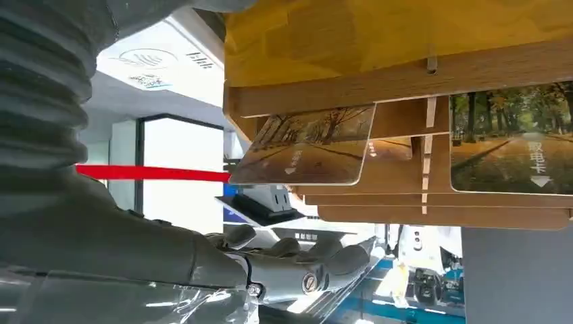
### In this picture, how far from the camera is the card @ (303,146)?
Maybe 0.123 m.

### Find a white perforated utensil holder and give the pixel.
I can't spot any white perforated utensil holder.

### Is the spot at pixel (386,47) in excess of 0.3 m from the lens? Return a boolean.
false

